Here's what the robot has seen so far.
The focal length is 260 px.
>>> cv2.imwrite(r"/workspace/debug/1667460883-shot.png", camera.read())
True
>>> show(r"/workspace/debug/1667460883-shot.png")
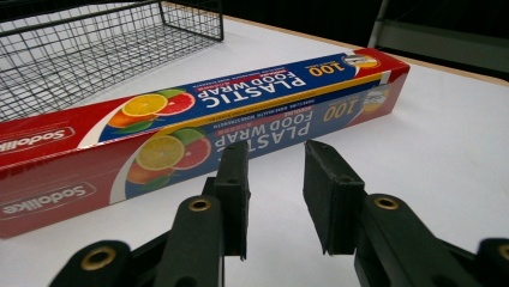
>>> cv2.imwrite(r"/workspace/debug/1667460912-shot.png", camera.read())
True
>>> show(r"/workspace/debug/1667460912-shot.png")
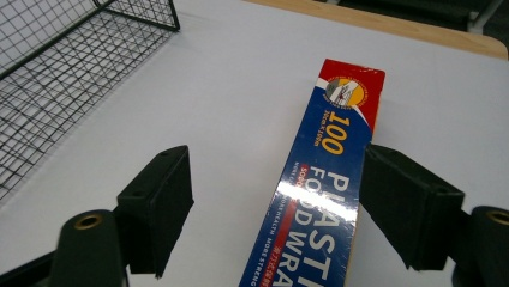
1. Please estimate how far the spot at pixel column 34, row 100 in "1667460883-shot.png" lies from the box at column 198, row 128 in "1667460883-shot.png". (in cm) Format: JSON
{"result_cm": 24}
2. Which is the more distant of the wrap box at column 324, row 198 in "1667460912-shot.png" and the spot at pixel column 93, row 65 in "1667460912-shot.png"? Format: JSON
{"result": "spot at pixel column 93, row 65 in \"1667460912-shot.png\""}
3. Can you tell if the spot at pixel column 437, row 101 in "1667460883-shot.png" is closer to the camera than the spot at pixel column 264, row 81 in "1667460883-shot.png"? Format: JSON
{"result": false}
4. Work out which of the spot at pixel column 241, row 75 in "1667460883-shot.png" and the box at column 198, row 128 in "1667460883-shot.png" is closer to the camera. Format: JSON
{"result": "box at column 198, row 128 in \"1667460883-shot.png\""}
